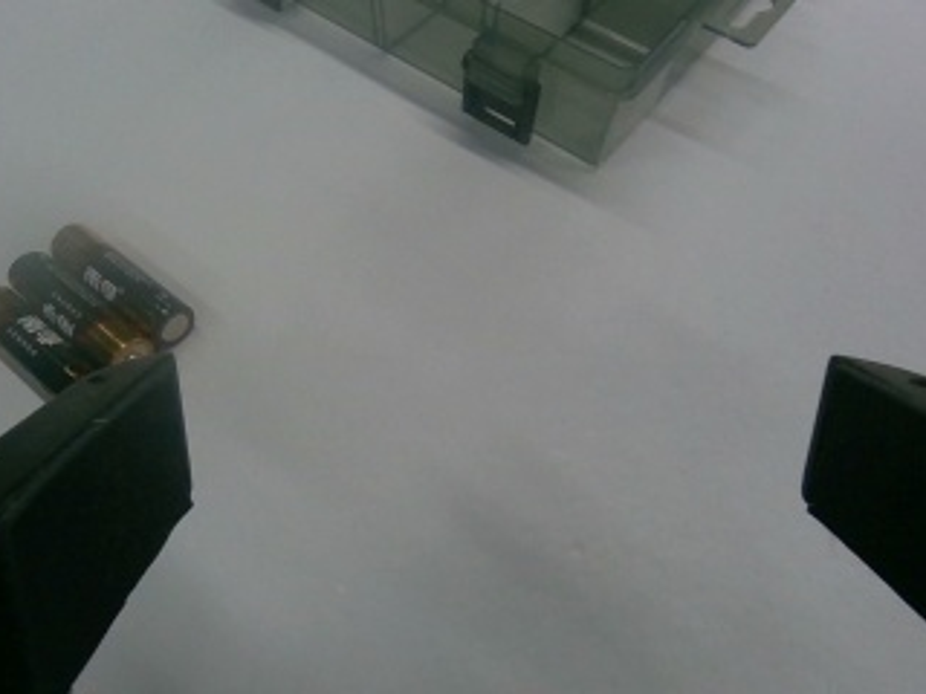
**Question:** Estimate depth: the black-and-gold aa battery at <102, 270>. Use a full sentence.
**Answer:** From the viewpoint of this photo, the black-and-gold aa battery at <102, 270> is 184 mm away.

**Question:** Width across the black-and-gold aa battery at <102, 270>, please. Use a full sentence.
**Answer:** Side to side, the width of the black-and-gold aa battery at <102, 270> is about 13 mm.

